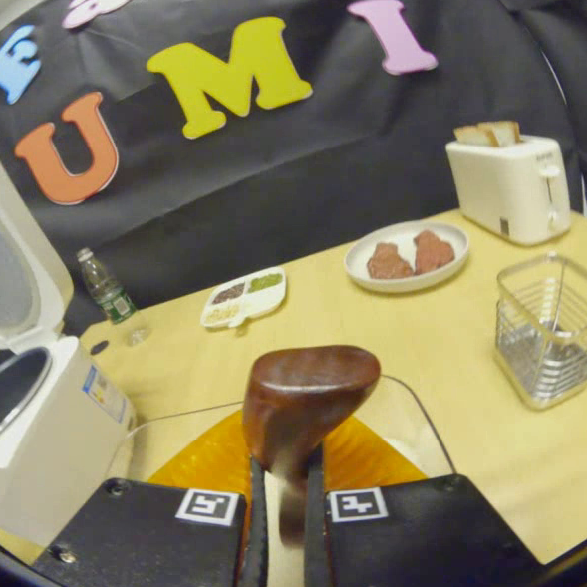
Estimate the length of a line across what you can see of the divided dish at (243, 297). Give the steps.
Actual span ≈ 17.0 cm
Edge pixels: (201, 317), (286, 284)
Span in pixels = √((286 - 201)² + (317 - 284)²) = 91 px
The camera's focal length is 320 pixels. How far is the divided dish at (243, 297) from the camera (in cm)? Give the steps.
Distance = focal length · actual span / span in pixels = 320 · 17.0 / 91 = 59.8 cm
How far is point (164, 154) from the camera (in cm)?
72.0
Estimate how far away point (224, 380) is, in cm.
39.3
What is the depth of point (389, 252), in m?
0.53
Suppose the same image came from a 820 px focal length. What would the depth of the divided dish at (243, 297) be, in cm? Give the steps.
Distance = focal length · actual span / span in pixels = 820 · 17.0 / 91 = 153.2 cm
